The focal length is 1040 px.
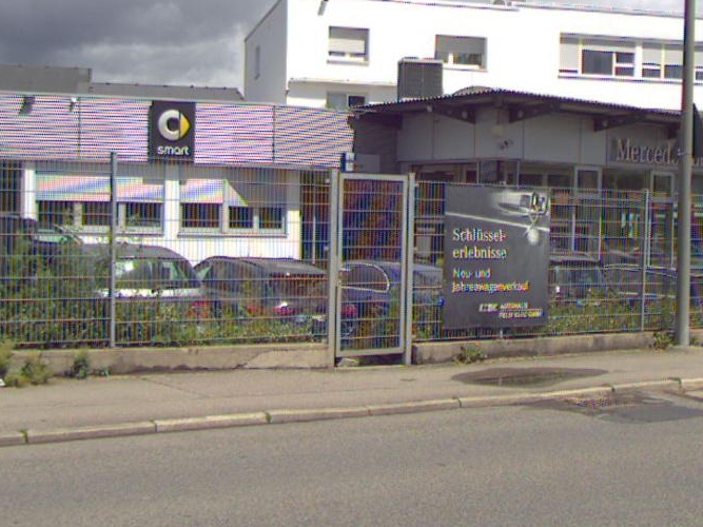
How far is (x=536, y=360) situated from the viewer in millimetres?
12048

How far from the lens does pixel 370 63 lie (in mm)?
42544

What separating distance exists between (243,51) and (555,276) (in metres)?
40.7

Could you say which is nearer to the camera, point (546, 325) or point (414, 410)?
point (414, 410)

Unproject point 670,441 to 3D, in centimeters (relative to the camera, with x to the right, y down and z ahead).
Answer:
(241, 129, 794)

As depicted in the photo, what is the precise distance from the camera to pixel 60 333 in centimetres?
1027

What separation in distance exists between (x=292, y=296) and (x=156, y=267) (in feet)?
5.21

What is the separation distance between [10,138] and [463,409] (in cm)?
2125

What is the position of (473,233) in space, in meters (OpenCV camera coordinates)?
(1.48, -0.36, 12.72)

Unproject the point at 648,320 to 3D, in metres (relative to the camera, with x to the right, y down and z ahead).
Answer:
(4.19, 0.78, 14.81)

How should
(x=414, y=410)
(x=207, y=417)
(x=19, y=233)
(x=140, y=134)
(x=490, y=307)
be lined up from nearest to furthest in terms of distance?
(x=207, y=417), (x=414, y=410), (x=19, y=233), (x=490, y=307), (x=140, y=134)

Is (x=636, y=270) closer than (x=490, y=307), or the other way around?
(x=490, y=307)

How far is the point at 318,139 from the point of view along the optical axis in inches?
1178

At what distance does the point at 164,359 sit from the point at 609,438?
15.6 feet

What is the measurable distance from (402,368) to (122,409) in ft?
12.0

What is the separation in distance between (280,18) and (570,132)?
52.1 feet

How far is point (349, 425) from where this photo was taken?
819 cm

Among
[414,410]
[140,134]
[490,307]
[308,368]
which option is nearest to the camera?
[414,410]

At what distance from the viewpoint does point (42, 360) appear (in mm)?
9737

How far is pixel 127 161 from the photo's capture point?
28.1 metres

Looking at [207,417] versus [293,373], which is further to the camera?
[293,373]

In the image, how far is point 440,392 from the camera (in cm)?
961

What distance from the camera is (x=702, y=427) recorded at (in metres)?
8.39
